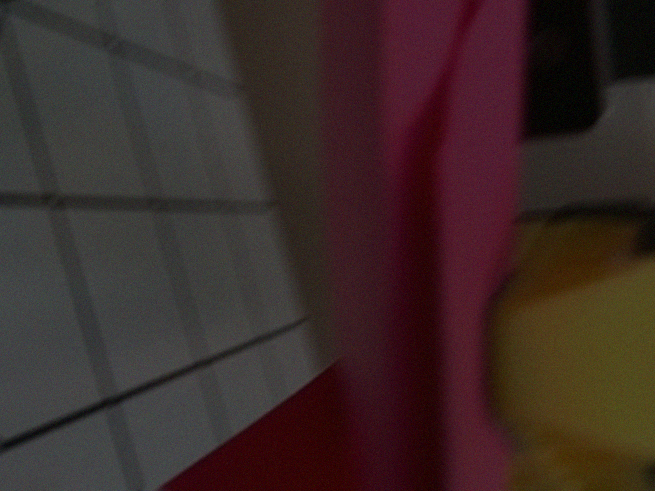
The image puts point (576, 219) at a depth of 6.1 inches.
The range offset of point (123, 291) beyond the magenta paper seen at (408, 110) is 13.1 inches.
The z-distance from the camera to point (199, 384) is 18.2 inches.
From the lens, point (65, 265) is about 14.9 inches away.
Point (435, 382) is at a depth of 3.6 inches.
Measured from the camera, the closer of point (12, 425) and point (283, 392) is point (12, 425).
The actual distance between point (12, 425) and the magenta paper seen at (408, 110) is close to 11.0 inches.
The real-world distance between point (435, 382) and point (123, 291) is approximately 13.6 inches.
